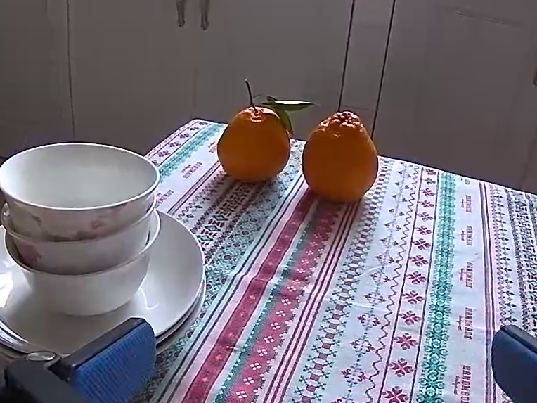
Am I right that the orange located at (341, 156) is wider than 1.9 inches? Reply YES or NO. YES
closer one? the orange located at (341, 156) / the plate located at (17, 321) the plate
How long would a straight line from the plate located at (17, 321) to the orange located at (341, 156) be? 13.5 inches
